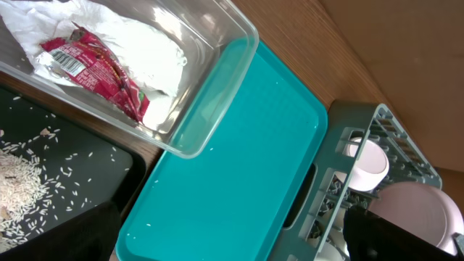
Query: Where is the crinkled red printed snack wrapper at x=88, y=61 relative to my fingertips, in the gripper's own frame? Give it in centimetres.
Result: left: 15.4, up: 2.9, forward: 18.4
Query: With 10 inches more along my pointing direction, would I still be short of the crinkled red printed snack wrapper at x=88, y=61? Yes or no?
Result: No.
